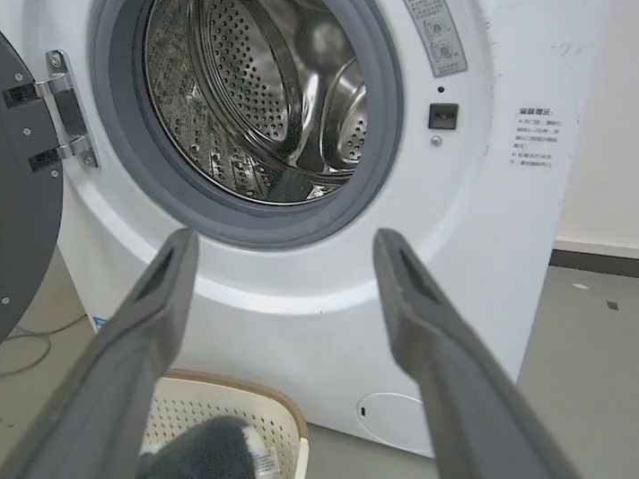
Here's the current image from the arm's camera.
Along the camera's viewing axis, point column 279, row 149 is 842 millimeters out.
As the crow flies, point column 279, row 149 to point column 125, row 204 is 368 millimeters.
From where the picture was taken, point column 106, row 150 is about 506 millimeters away.
The distance between the lens and point column 41, row 212 is 470 millimeters.
